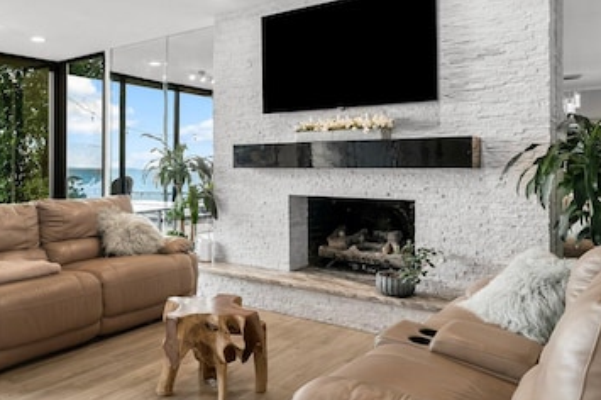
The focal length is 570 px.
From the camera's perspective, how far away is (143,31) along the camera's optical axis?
5.94 metres

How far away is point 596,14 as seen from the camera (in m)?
4.13

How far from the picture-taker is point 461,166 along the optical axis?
4.11m

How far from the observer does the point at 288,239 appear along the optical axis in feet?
16.7

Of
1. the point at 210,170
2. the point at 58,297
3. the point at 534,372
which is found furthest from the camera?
the point at 210,170

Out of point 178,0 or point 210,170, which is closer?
point 178,0

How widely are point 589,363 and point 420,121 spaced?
3237 mm

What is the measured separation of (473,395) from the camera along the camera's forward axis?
2.11 m

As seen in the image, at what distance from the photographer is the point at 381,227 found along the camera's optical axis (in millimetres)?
5072

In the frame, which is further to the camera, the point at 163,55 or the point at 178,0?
the point at 163,55

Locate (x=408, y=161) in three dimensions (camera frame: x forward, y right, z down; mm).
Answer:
(4322, 768, -286)

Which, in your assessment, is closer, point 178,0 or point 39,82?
point 178,0

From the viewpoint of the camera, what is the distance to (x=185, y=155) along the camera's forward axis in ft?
19.7

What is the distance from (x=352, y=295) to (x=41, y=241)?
2.41 metres

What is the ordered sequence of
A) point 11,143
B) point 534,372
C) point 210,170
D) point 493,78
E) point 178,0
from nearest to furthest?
point 534,372
point 493,78
point 178,0
point 210,170
point 11,143

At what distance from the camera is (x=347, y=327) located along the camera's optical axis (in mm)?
4468

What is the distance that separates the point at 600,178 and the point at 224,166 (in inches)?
123

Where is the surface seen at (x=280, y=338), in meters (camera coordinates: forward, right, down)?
(4.14, -0.16, 0.98)

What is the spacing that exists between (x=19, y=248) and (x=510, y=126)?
355cm

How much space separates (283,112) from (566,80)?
2135 millimetres

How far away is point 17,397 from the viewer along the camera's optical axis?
9.40 feet

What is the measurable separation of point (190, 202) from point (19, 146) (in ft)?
10.5

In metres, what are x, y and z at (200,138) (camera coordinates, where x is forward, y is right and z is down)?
(6.06, -1.09, -0.67)
